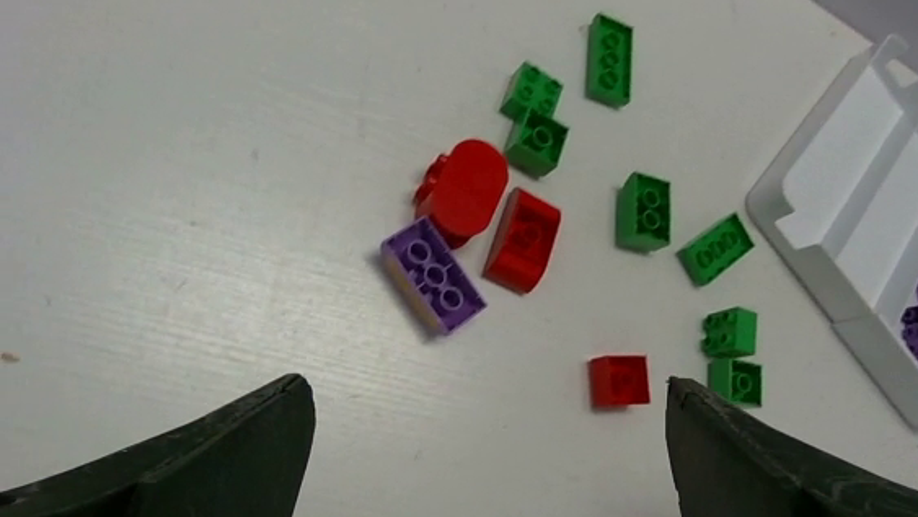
I need to know whether the red lego at (519,255) is less than 110 mm from the hand's fingertips. Answer in JSON.

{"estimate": false}

For alignment with the purple brick at (421,265), would you move the gripper left or right? Answer in JSON.

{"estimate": "left"}

Is the green brick at (643,199) less than 800 mm away from the gripper tips or not? Answer in JSON.

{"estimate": true}

What's the along-axis gap between the gripper tips and the purple brick at (421,265)? (Unit: millimeters) Roughly is fine. Answer in JSON.

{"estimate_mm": 171}

